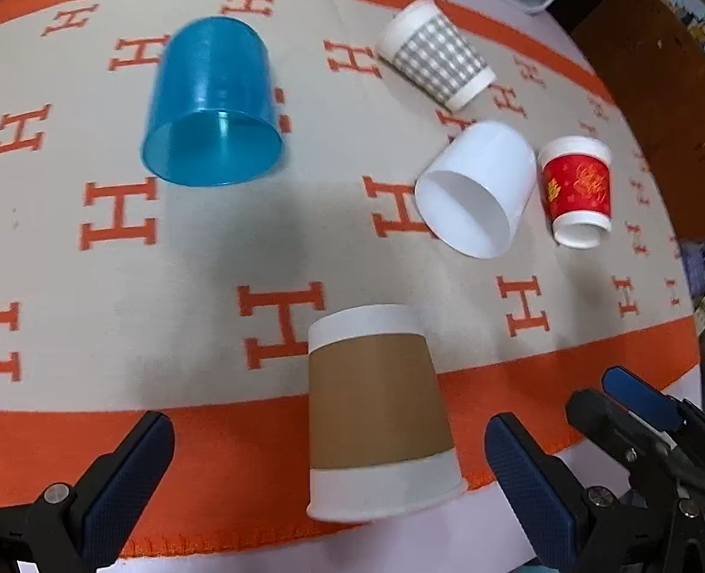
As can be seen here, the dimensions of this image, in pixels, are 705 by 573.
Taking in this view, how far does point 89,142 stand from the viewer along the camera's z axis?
18.0 cm

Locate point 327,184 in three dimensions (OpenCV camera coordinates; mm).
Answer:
(-15, -64, 225)

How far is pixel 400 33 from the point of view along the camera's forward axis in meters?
0.237

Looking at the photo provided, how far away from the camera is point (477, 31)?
379 mm

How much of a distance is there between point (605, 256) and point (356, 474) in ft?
1.124

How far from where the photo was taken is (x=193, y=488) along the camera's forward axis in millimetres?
149

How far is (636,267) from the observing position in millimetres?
344

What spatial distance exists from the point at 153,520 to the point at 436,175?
0.802ft

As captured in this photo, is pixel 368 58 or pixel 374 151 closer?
pixel 374 151

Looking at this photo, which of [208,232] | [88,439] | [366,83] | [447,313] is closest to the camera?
[88,439]

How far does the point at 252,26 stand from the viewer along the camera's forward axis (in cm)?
25.3

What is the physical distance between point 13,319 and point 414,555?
10.50 inches

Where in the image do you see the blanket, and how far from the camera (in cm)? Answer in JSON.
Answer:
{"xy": [218, 239], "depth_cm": 19.2}

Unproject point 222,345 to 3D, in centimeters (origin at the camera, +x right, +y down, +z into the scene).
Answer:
(-6.5, 2.9, 17.6)

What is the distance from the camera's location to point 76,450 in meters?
0.133

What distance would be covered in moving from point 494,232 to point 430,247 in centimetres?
4.4

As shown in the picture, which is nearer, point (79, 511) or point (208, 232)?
point (79, 511)

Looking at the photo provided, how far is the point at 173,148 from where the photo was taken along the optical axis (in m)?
0.179
